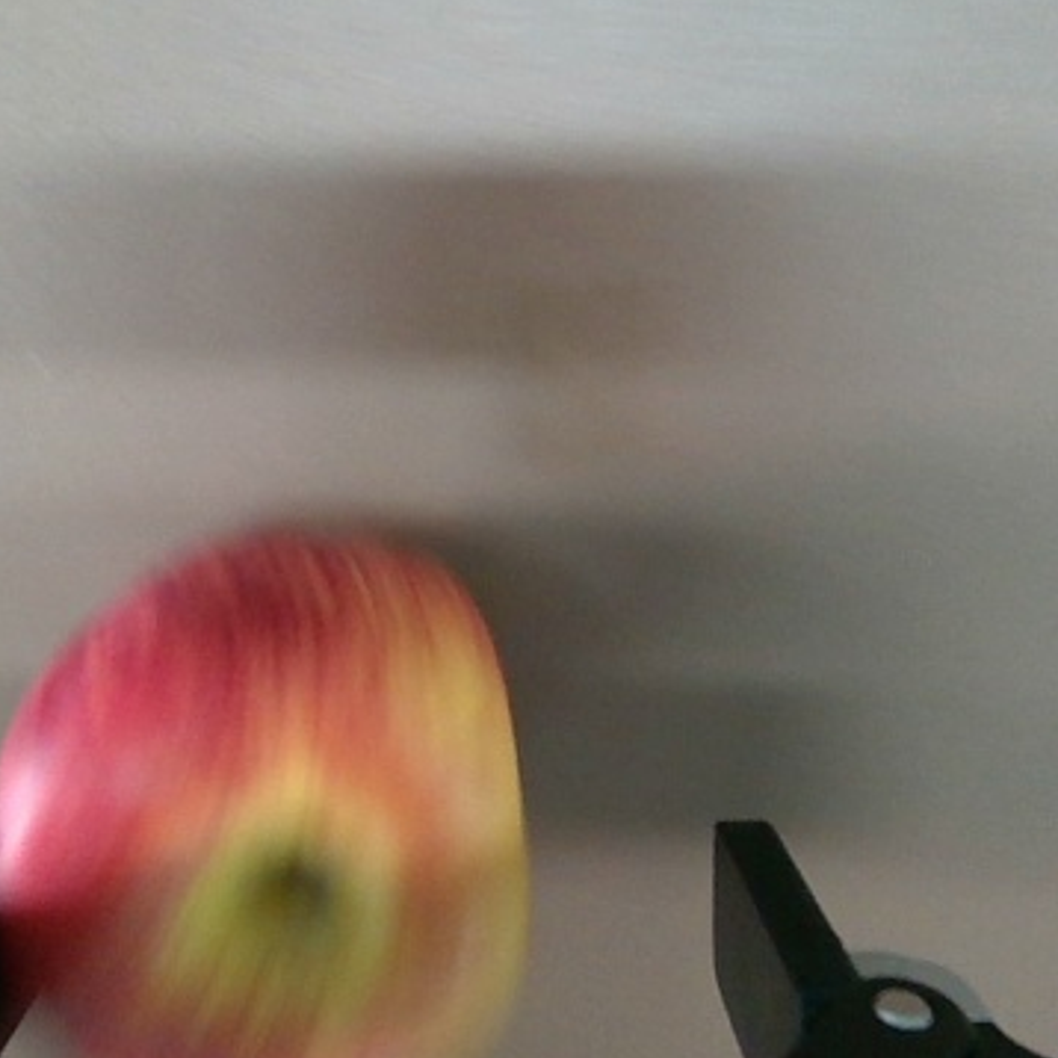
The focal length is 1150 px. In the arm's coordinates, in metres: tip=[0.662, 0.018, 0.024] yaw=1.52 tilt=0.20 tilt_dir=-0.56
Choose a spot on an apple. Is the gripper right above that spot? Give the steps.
Apple: pixel (258, 893)
Spot straight below the gripper: (383, 853)
Error right in the image ≈ -0.009 m
Error up in the image ≈ 0.018 m (as if seen from straight overhead; perspective puts the point's pixel below the landing spot)
Image right, in the arm's axes = (cos(yaw), sin(yaw)) = (cos(1.52), sin(1.52)) = (0.051, 0.999)
Image up, in the arm's axes = (-sin(yaw), cos(yaw)) = (-0.999, 0.051)
Move = error right · image right + error up · image up = -0.009 · (0.051, 0.999) + 0.018 · (-0.999, 0.051) = (-0.018, -0.008) m
Target = tip + move = (0.662, 0.018) + (-0.018, -0.008) = (0.644, 0.010) m
Length of the move = √((-0.018)² + (-0.008)²) = 0.01970 m
Lined up (within 0.02 m)? 0.01970 < 0.02, so yes
